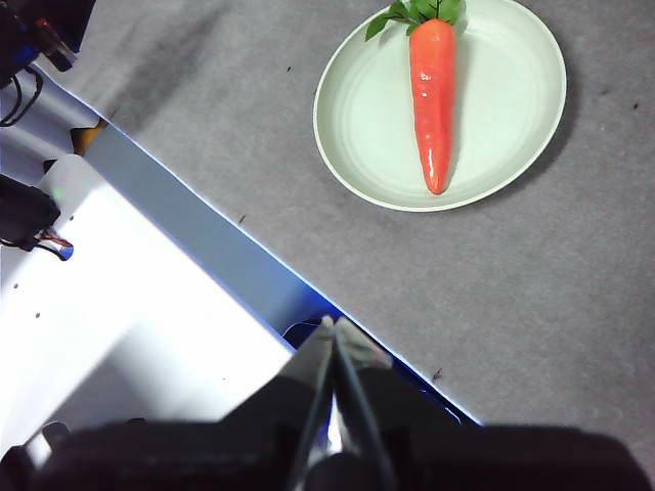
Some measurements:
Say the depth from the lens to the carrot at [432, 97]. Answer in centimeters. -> ~36.4cm
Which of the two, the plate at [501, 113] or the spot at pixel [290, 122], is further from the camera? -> the spot at pixel [290, 122]
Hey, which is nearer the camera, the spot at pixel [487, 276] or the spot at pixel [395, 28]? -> the spot at pixel [487, 276]
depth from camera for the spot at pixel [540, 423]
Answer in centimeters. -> ~30.7cm
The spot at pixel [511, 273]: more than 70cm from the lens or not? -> nope
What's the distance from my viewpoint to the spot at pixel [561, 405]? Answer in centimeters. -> ~30.7cm
